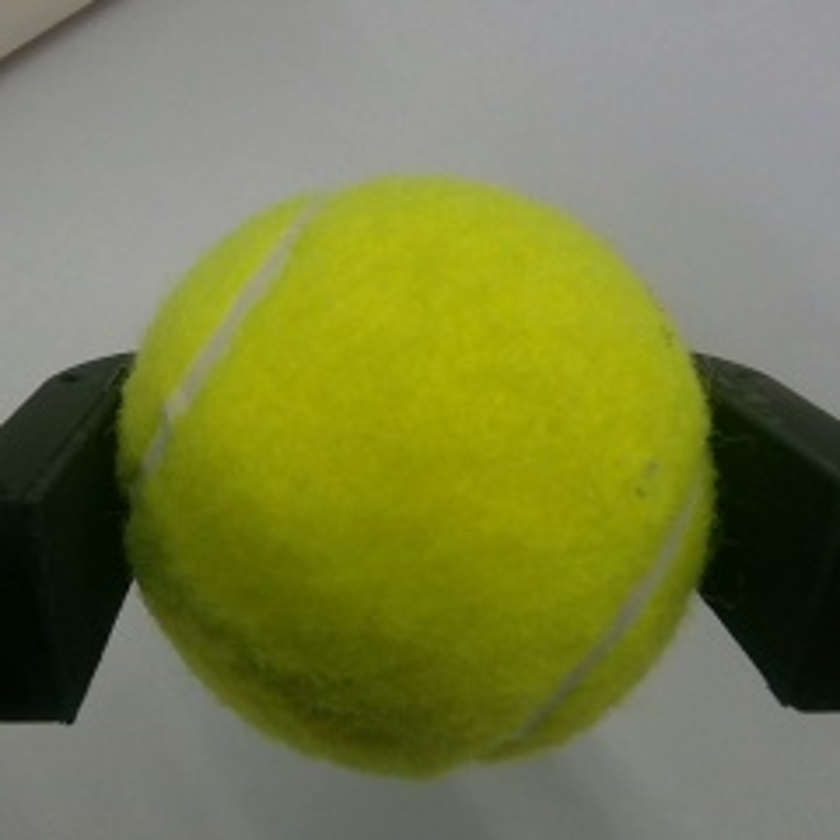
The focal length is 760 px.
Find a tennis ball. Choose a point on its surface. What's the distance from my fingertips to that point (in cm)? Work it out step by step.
Where the fingertips would meet: pixel (405, 463), depth ≈ 11.2 cm
Tennis ball: pixel (414, 463), depth ≈ 7.1 cm
Forward = object depth - fingertip depth = 7.1 - 11.2 = -4.1 cm
Right of the fingertips ≈ -0.2 cm
Down from the fingertips ≈ -0.2 cm
Straight-line distance = sqrt(forward^2 + right^2 + down^2) = sqrt((-4.1)^2 + (-0.2)^2 + (-0.2)^2) = 4.1 cm
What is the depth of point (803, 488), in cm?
7.6
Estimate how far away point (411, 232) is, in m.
0.078
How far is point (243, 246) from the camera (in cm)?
8.0
